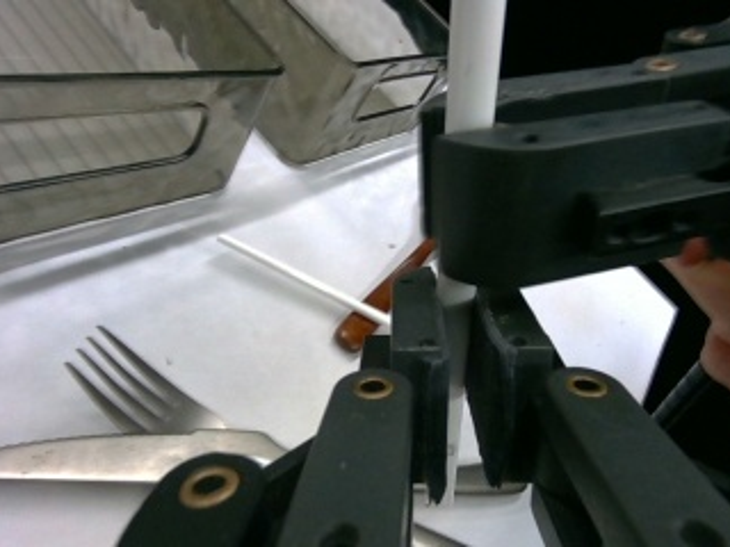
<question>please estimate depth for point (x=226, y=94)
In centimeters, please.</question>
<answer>20.2 cm</answer>
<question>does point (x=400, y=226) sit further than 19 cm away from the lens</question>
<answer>yes</answer>
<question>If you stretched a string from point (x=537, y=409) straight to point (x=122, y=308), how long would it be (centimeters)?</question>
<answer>17.2 cm</answer>
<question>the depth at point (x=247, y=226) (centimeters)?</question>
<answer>26.0 cm</answer>
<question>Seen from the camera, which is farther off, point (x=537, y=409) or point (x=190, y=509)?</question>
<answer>point (x=537, y=409)</answer>
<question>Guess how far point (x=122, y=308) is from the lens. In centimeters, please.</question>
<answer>20.3 cm</answer>
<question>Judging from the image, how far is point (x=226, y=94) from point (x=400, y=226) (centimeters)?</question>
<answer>14.9 cm</answer>
